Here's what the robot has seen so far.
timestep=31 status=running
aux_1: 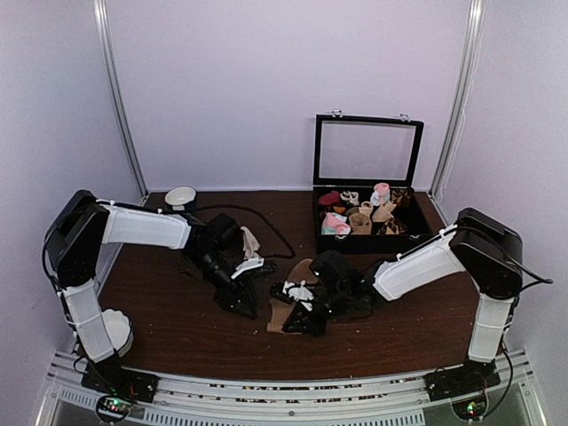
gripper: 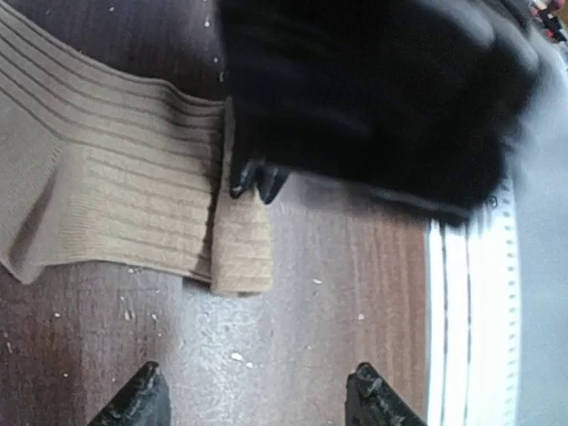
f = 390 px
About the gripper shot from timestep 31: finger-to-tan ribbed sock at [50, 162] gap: 10.5 cm.
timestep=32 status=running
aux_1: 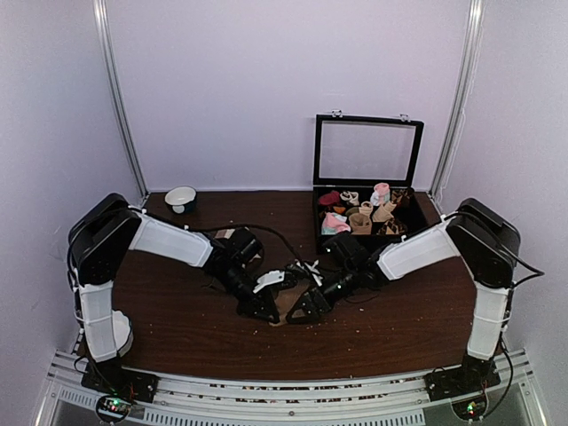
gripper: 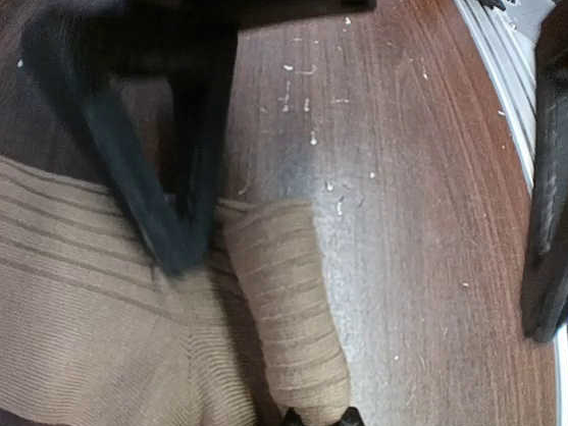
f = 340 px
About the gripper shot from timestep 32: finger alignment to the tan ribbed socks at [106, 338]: Left by 6.1 cm, then up by 2.9 cm.
